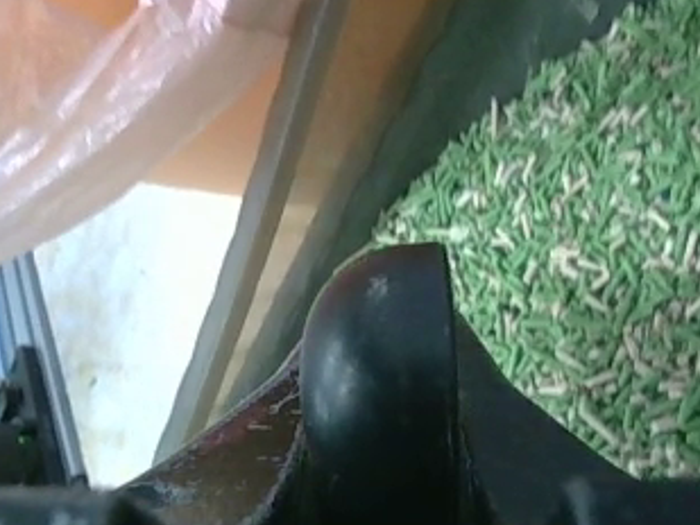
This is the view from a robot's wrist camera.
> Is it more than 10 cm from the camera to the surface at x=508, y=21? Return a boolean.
true
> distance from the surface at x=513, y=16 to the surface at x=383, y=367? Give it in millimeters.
~146 mm
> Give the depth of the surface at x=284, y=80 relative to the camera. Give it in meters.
~0.174 m
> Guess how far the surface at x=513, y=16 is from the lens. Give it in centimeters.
~20.0 cm
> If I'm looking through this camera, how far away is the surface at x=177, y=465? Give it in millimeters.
~86 mm
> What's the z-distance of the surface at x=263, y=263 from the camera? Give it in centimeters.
~19.4 cm
